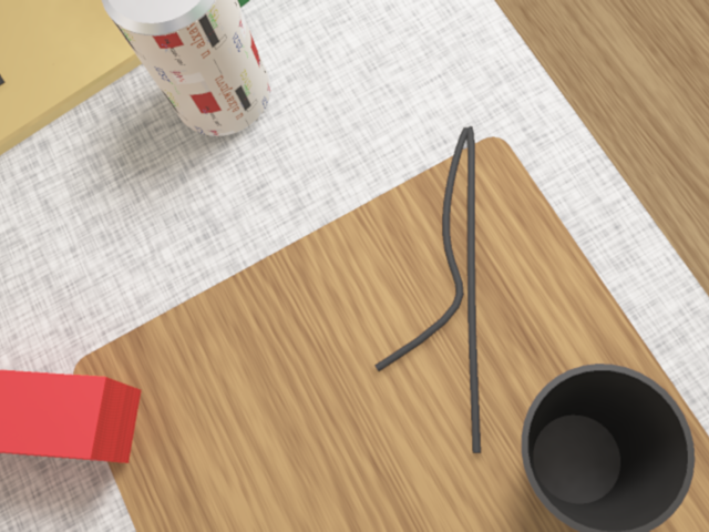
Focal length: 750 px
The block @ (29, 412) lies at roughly 412mm from the camera.
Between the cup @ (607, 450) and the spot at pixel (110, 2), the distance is 360mm.
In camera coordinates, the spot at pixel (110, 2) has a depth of 399mm.
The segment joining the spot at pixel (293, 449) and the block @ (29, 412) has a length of 143mm.
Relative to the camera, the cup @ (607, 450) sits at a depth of 413mm.
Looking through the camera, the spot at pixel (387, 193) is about 479mm away.
